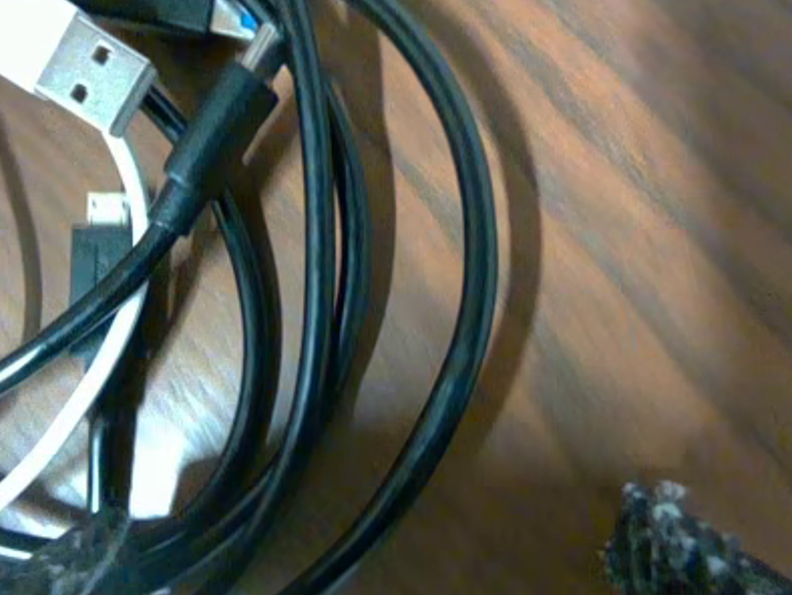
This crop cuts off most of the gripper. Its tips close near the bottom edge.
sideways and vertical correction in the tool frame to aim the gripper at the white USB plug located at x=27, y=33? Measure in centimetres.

left 4.5 centimetres and up 7.1 centimetres

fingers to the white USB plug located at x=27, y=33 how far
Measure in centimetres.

8.8 centimetres

